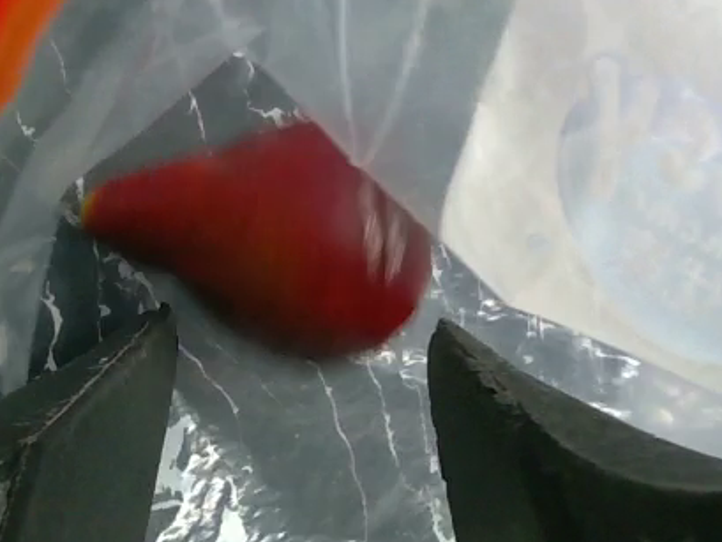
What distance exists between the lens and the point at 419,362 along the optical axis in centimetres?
26.8

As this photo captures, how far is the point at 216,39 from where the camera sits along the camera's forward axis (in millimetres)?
177

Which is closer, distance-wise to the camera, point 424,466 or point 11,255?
point 11,255

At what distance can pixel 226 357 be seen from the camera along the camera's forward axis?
0.568 ft

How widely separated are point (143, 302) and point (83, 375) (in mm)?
48

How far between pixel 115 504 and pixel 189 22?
4.62 inches

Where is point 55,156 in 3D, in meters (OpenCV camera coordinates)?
(-0.061, -0.023, 0.132)

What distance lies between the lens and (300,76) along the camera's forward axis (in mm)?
209

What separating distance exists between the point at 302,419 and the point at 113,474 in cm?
10.0

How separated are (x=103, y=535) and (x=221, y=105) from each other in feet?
0.371

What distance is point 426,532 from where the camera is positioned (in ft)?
0.875

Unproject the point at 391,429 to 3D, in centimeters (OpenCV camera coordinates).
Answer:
(1.0, 5.6, 24.8)

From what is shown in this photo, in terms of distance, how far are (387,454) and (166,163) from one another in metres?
0.135

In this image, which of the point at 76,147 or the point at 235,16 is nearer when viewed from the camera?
the point at 76,147

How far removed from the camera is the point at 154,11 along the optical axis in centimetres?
15.8

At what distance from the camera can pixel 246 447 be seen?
17.7 cm

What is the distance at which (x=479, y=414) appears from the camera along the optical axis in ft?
0.352

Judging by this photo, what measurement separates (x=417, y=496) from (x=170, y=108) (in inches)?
6.75

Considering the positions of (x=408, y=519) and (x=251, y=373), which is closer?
(x=251, y=373)

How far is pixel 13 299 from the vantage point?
4.81 inches

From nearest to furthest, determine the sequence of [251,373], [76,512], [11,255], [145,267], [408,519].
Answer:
[76,512]
[11,255]
[145,267]
[251,373]
[408,519]

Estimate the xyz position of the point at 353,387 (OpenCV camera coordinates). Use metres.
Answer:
(-0.003, 0.038, 0.227)

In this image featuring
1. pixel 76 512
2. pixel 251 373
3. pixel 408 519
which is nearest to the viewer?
pixel 76 512
